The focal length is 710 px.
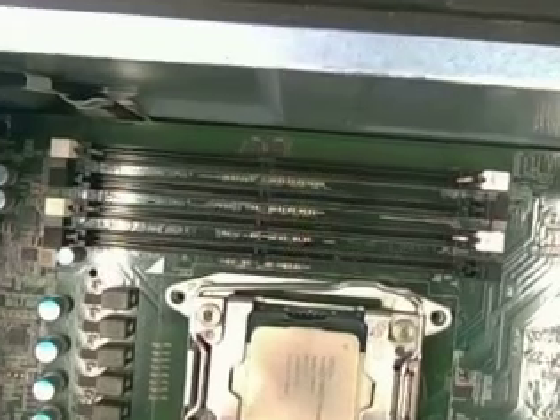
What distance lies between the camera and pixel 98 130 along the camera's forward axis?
26.0cm

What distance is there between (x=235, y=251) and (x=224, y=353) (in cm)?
3.7

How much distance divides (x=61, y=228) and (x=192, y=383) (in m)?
0.07

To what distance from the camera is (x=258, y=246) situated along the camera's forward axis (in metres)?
0.26

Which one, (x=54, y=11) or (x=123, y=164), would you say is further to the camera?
(x=123, y=164)

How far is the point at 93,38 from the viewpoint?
0.357 ft

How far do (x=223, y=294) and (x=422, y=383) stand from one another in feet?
0.26

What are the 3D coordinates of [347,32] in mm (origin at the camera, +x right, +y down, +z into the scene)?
(10, -27, 107)

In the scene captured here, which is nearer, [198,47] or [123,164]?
[198,47]

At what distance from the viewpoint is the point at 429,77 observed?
107mm

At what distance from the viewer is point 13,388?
0.26 meters

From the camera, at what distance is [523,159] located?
0.26 meters

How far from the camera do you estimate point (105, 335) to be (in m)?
0.25

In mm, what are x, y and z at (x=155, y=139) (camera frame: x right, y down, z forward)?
(-46, -26, 260)

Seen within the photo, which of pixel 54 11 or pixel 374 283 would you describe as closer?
pixel 54 11

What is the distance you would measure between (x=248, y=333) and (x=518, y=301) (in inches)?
3.90

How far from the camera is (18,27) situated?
10.9 centimetres

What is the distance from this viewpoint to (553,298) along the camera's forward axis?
25.6cm

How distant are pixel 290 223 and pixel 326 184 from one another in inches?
0.76

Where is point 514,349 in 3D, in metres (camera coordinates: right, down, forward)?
(0.086, 0.051, 0.256)

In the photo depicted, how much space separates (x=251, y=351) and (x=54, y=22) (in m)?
0.17
